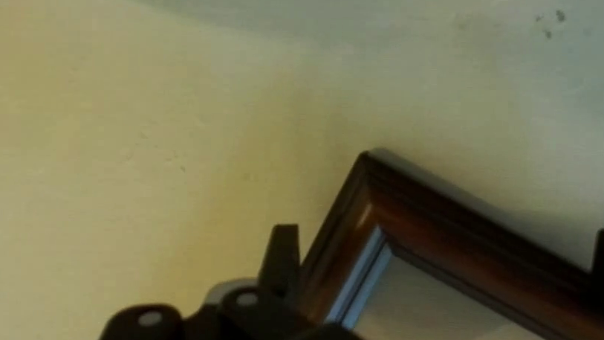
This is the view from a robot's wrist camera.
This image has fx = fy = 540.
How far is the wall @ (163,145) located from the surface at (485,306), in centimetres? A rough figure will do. 12
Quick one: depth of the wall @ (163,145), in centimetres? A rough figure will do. 20
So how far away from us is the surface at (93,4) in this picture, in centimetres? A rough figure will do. 20
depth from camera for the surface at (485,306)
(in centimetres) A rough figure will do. 17
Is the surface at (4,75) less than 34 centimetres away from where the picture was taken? yes
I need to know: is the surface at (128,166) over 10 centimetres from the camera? yes
